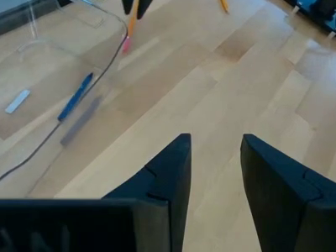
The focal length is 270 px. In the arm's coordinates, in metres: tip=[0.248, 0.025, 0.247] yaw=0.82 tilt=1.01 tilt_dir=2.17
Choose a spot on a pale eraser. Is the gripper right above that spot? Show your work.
Pale eraser: at (17, 101)
Where the gripper would land: (125, 245)
Offset right in the image ~ -0.166 m
Offset up in the image ~ 0.164 m
Image right, in the arm's axes = (cos(yaw), sin(yaw)) = (cos(0.82), sin(0.82)) = (0.682, 0.731)
Image up, in the arm's axes = (-sin(yaw), cos(yaw)) = (-0.731, 0.682)
Move = offset right * image right + offset up * image up = -0.166 * (0.682, 0.731) + 0.164 * (-0.731, 0.682) = (-0.233, -0.009) m
New position = tip + move = (0.248, 0.025) + (-0.233, -0.009) = (0.015, 0.016) m
Length of the move = sqrt((-0.233)**2 + (-0.009)**2) = 0.233 m
Lined up (within 0.02 m)? 0.233 >= 0.02, so no
